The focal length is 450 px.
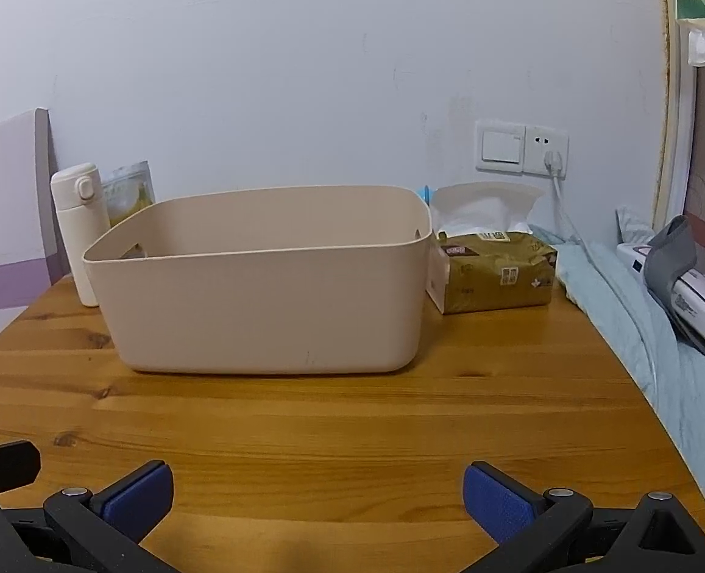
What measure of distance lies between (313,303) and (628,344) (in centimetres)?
36.1

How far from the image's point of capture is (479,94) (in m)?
0.701

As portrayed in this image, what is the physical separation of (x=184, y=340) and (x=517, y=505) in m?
0.307

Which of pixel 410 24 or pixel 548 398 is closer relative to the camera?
pixel 548 398

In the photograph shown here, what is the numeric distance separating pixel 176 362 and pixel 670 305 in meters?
0.571

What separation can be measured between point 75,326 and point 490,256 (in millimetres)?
475

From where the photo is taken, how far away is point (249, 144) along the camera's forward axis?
0.743 m

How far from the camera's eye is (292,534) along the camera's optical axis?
23.0cm

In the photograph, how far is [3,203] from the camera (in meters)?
0.683

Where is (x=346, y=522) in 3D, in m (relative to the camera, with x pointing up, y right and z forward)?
(-0.135, -0.002, 0.238)

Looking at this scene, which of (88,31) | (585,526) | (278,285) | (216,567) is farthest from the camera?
(88,31)

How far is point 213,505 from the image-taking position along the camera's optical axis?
24.8 cm

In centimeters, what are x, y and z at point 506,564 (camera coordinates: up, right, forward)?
(-4.3, 2.6, 6.0)

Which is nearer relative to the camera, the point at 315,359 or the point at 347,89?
the point at 315,359

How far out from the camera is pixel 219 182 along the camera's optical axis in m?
0.770

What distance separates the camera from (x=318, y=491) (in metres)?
0.260

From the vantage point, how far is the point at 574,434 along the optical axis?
29.6 cm

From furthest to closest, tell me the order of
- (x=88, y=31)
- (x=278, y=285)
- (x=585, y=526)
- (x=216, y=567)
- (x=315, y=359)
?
(x=88, y=31) > (x=315, y=359) > (x=278, y=285) > (x=216, y=567) > (x=585, y=526)

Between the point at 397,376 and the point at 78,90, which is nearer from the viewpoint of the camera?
the point at 397,376

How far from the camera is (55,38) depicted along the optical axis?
2.073 feet

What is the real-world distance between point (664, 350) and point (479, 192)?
0.294 meters

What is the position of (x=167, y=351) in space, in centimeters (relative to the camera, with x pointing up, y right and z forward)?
(-5.1, -15.4, 35.5)

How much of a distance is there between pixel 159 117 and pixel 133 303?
0.524 m
